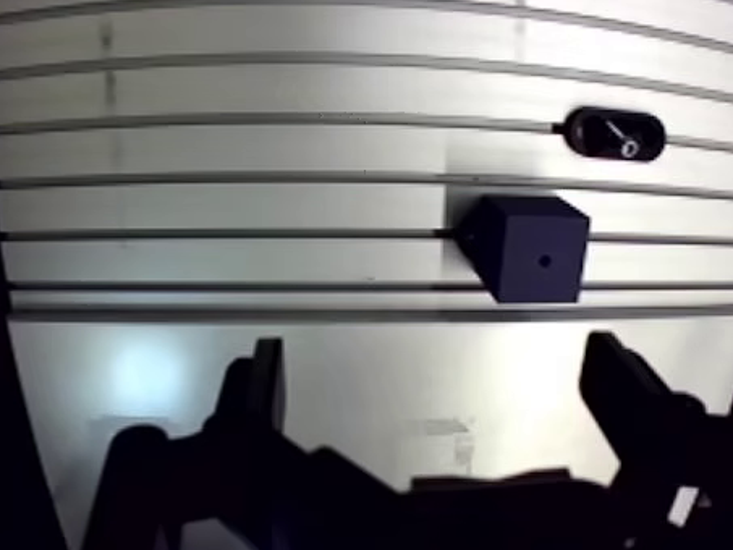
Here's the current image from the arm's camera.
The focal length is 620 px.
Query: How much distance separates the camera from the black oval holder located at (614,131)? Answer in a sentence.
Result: The estimated depth of the black oval holder located at (614,131) from the camera is 506 mm.
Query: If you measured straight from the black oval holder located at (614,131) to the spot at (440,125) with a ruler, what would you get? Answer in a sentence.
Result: The segment joining the black oval holder located at (614,131) and the spot at (440,125) has a length of 155 mm.
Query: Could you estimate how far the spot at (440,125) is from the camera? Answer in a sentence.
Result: From where the picture was taken, the spot at (440,125) is about 514 mm away.
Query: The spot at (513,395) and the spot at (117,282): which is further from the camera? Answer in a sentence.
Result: Between the spot at (513,395) and the spot at (117,282), the one lying at greater depth is the spot at (513,395).
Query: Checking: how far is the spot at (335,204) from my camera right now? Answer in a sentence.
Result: The z-distance from the camera to the spot at (335,204) is 527 mm.
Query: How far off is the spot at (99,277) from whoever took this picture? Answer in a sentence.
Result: Relative to the camera, the spot at (99,277) sits at a depth of 526 mm.
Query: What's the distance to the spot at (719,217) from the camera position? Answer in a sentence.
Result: In camera coordinates, the spot at (719,217) has a depth of 571 mm.
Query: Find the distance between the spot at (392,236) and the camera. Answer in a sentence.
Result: The distance from the camera to the spot at (392,236) is 546 mm.
